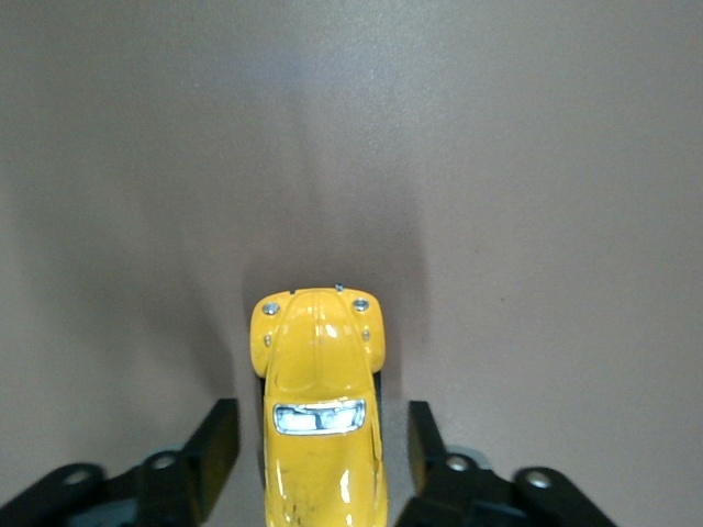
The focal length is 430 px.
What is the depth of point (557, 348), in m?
0.175
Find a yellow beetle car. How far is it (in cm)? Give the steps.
Position in the image: (320, 424)
Edges: (262, 407), (376, 406)
Apparent size = sqrt((376 - 262)^2 + (407 - 406)^2) = 114 px
True size ≈ 3.8 cm
Depth = focal length * true size / apparent size = 430 * 3.8 / 114 = 14.3 cm
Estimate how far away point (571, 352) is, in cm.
17.6
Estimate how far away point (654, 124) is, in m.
0.167
